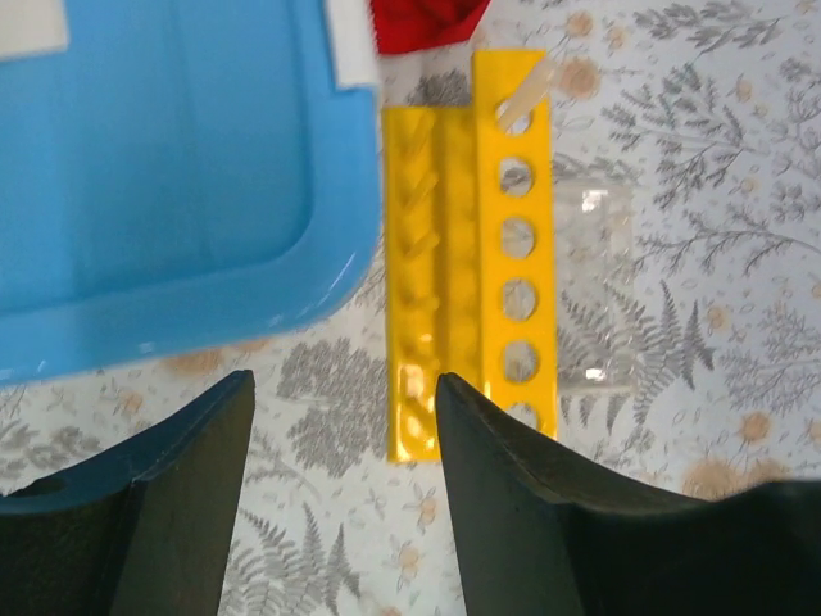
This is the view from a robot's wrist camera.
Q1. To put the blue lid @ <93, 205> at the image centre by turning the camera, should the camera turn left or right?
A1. left

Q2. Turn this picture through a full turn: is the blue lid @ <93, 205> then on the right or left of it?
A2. left

